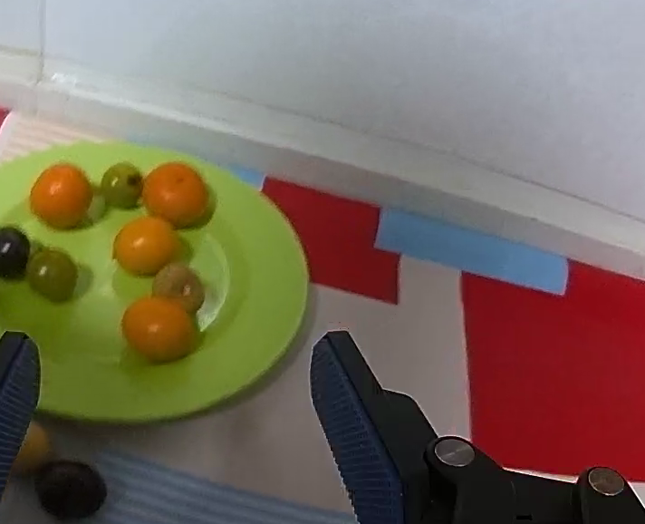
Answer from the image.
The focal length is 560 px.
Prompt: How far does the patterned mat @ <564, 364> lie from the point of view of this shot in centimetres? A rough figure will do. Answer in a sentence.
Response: The estimated depth of the patterned mat @ <564, 364> from the camera is 35 cm.

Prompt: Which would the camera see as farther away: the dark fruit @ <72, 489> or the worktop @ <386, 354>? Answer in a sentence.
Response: Comparing the dark fruit @ <72, 489> with the worktop @ <386, 354>, the object at greater depth is the worktop.

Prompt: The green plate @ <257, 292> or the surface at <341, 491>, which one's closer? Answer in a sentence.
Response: Between the surface at <341, 491> and the green plate @ <257, 292>, the lens is nearest to the surface at <341, 491>.

